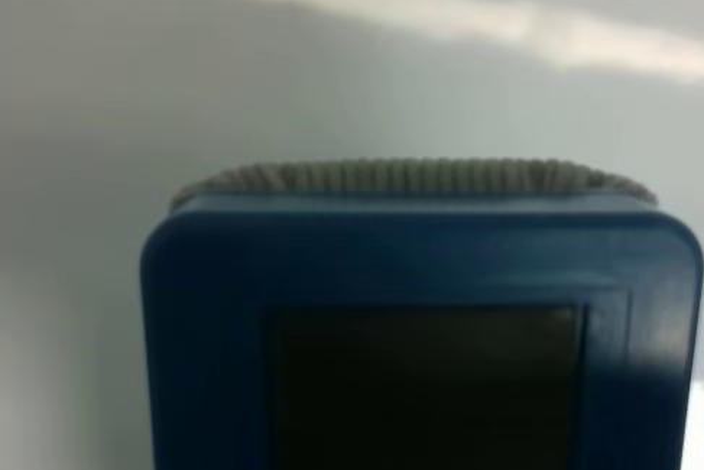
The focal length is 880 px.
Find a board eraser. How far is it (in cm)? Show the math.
Location: (419, 428)
Endpoints: (153, 424), (683, 424)
Apparent size = 683 - 153 = 530 px
True size ≈ 5.2 cm
Distance = focal length · true size / apparent size = 880 · 5.2 / 530 = 8.6 cm
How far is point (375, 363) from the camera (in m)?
0.084
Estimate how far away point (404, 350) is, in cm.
8.4
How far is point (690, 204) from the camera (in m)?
0.175
